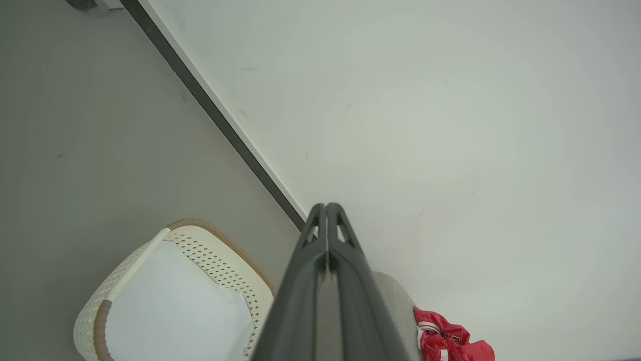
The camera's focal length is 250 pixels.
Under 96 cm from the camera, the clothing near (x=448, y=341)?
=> yes
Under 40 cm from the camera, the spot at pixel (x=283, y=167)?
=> no
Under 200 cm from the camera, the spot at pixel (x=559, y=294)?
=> yes
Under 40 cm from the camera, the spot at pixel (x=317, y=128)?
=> no
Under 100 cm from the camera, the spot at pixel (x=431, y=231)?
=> yes
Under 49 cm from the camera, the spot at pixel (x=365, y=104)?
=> no
